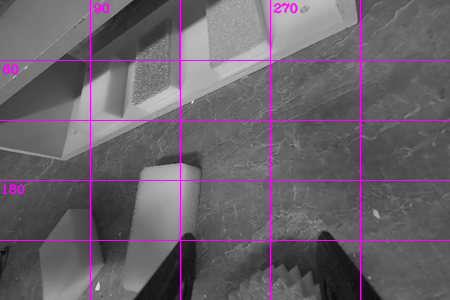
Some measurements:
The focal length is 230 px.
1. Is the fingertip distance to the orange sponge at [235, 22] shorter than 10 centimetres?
No.
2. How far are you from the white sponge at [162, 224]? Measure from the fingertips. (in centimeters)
16.3
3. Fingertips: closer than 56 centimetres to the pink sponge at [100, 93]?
Yes.
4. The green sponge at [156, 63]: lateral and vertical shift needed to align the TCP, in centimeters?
left by 12.7 / up by 0.9
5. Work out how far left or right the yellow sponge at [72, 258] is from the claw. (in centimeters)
left by 21.2
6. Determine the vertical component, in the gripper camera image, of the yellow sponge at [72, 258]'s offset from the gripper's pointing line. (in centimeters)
down by 17.5
